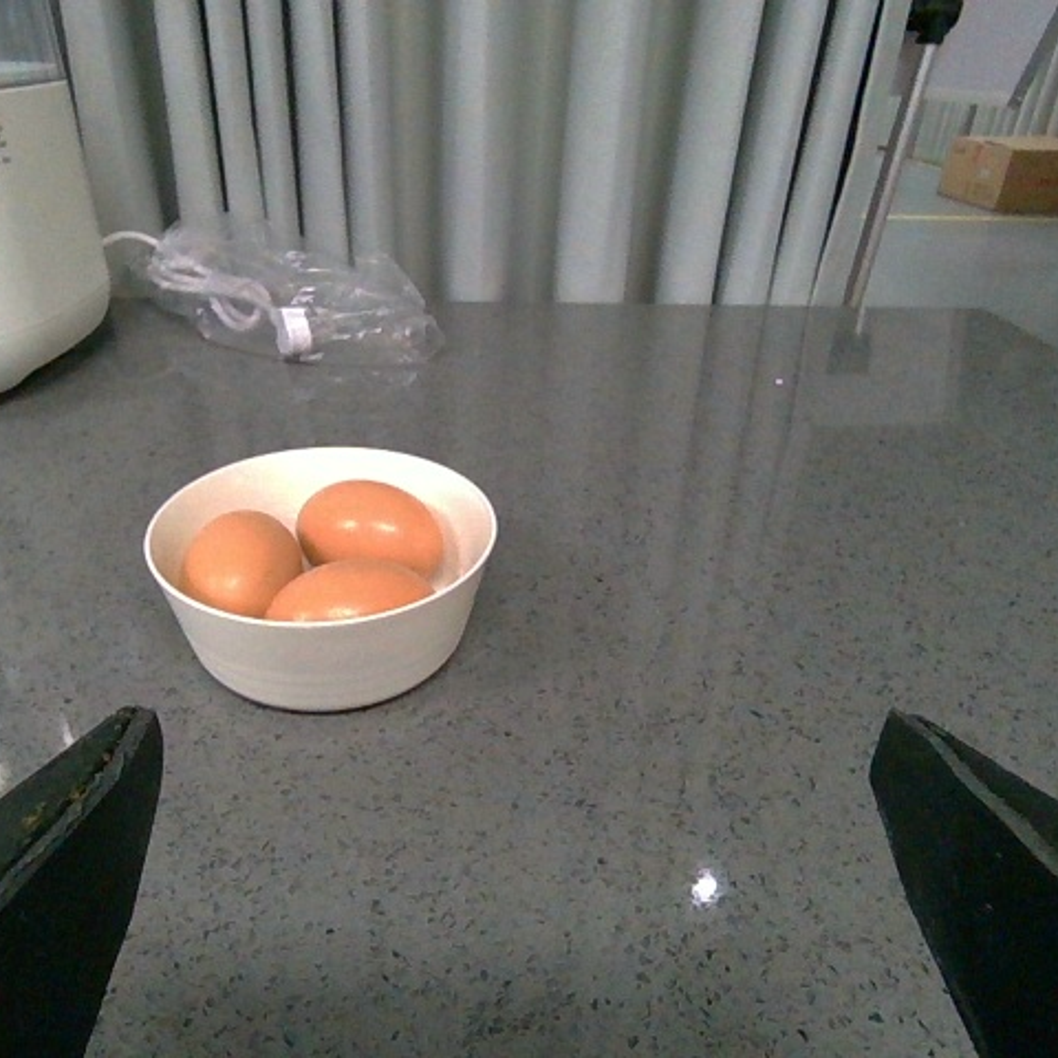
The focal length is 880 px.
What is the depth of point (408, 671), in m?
0.282
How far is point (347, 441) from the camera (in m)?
0.474
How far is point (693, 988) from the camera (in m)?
0.207
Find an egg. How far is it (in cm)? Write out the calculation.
Location: (344, 589)
Opposite edges: (272, 599), (424, 577)
Size in pixels = sqrt((424 - 272)**2 + (599 - 577)**2) = 154 px
Physical size ~ 4.9 cm
Depth = focal length * physical size / size in pixels = 880 * 4.9 / 154 = 28.0 cm
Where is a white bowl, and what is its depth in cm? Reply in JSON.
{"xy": [329, 666], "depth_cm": 26.4}
